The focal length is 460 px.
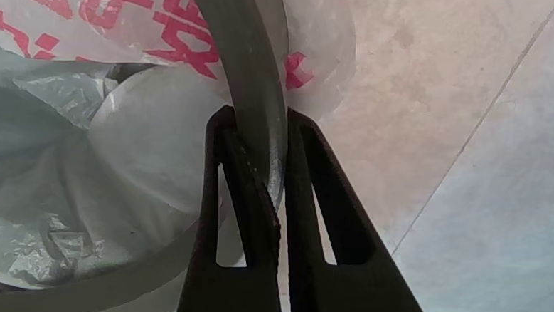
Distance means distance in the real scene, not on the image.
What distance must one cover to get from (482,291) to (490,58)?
1.553ft

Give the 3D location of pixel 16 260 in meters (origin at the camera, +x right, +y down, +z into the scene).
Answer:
(-0.108, 0.043, 0.181)

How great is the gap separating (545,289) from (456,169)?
1.196ft

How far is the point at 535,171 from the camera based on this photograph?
22.20 inches

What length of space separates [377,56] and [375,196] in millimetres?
211

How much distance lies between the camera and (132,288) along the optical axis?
0.169 m

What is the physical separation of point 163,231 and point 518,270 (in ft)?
2.298

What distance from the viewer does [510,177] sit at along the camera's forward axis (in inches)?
22.41

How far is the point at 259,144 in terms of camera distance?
0.117 metres

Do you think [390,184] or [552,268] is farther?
[552,268]

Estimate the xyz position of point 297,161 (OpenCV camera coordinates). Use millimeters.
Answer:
(5, 1, 111)

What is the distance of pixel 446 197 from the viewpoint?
1.946 feet

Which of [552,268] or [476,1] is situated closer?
[476,1]

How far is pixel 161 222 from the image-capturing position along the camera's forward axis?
6.95 inches

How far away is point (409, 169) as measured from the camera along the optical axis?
553mm

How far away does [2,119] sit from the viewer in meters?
0.188

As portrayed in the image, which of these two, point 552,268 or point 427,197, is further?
point 552,268
